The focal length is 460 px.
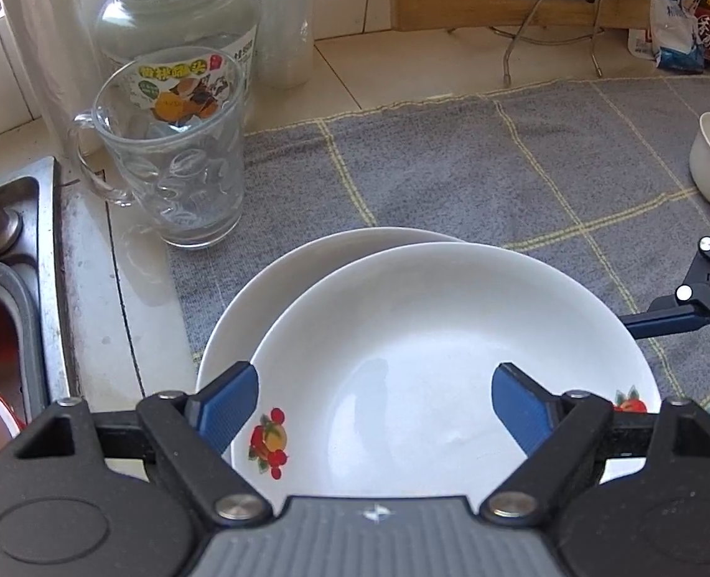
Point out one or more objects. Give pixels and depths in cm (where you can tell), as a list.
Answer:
- grey cloth (473, 165): 32.4 cm
- glass mug (176, 154)

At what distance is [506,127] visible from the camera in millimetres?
353

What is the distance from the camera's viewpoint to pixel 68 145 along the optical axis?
29.4 centimetres

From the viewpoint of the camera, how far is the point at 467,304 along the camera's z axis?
19.8 cm

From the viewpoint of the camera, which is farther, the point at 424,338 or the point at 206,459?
the point at 424,338

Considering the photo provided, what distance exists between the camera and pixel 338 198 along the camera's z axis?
0.300 m

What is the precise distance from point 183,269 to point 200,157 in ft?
0.266

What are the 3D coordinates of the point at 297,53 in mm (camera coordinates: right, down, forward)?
(-48, -188, 339)

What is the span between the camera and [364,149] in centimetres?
32.5

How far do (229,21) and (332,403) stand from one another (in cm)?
23.7

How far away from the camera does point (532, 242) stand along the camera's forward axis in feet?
0.967

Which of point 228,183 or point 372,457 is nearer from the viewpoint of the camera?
point 372,457

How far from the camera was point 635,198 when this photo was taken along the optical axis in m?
0.332

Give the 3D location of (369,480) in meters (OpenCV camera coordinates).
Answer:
(0.005, 0.080, 0.184)

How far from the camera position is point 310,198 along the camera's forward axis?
29.9 cm

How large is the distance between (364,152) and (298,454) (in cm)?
22.0

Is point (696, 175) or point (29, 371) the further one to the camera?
point (696, 175)

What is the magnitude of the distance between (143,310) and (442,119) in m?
0.259
